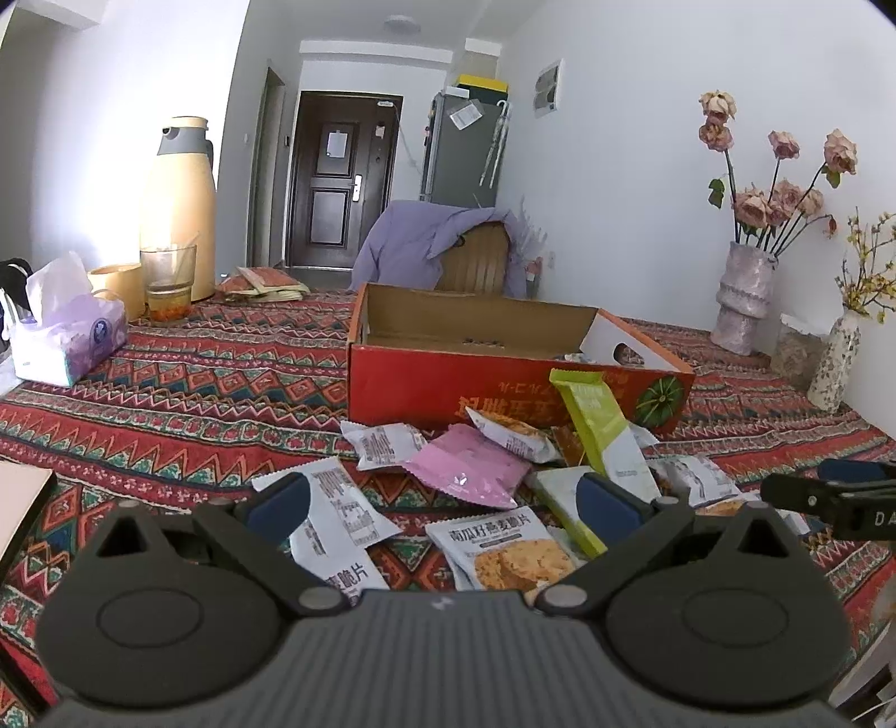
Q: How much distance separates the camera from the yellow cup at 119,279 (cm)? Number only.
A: 44.6
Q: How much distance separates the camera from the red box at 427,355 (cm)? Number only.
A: 31.2
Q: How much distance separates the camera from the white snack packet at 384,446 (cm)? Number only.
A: 28.2
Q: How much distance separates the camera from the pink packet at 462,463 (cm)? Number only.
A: 25.7
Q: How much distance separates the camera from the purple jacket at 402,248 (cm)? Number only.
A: 127.4
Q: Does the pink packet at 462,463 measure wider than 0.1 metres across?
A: no
